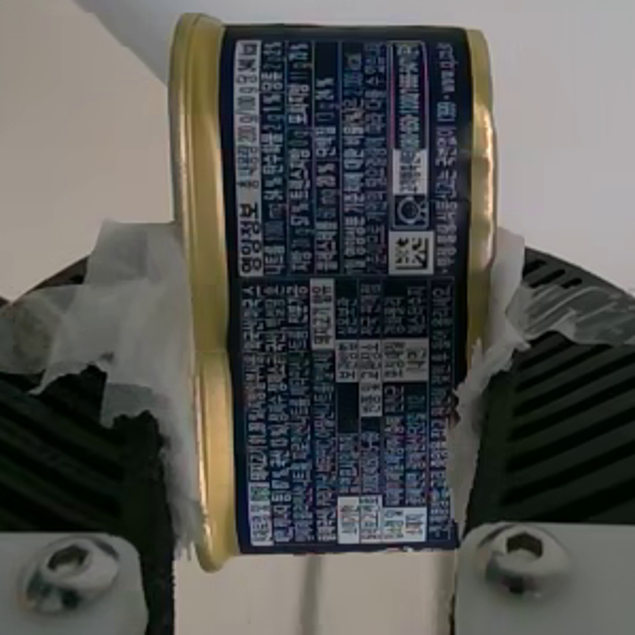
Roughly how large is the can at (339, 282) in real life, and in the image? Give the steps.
True size ≈ 7.7 cm
Endpoints: (328, 26), (351, 548)
Size in pixels = √((351 - 328)² + (548 - 26)²) = 523 px
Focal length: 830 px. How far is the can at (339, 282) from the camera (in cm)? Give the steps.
Depth = focal length · true size / size in pixels = 830 · 7.7 / 523 = 12.2 cm
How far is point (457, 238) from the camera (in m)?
0.116
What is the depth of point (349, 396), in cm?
12.0
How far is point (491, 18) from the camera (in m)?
0.586
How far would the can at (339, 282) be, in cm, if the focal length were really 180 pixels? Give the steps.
Depth = focal length · true size / size in pixels = 180 · 7.7 / 523 = 2.7 cm
